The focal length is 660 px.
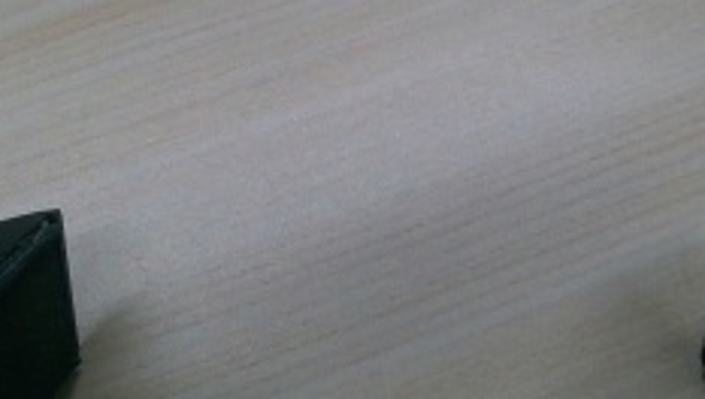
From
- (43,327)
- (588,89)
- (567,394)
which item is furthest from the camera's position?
(588,89)

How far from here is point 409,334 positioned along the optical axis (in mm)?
103

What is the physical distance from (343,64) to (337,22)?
10 mm

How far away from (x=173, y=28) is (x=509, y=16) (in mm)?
66

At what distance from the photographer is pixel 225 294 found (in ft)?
0.344

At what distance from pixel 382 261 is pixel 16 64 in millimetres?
79

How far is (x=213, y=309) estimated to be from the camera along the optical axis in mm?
104

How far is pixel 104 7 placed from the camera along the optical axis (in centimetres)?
12.9

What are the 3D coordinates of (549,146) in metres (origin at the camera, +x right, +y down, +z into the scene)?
(0.035, -0.009, 0.118)

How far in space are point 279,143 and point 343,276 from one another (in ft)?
0.089

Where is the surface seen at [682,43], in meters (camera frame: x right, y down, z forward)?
(0.063, -0.030, 0.129)

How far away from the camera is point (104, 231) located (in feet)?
0.357

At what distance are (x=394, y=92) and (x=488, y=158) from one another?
2.1cm

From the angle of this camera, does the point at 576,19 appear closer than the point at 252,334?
No

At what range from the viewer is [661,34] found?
0.129m

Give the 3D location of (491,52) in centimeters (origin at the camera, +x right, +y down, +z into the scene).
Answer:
(2.6, -2.8, 12.6)

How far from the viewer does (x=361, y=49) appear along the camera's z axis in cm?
12.6

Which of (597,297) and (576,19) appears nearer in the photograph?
(597,297)

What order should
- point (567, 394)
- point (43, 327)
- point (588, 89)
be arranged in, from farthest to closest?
point (588, 89) > point (567, 394) > point (43, 327)

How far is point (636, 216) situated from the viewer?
113mm

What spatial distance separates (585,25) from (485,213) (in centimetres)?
4.6

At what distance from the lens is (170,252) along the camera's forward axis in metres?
0.108

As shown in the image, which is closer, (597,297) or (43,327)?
(43,327)
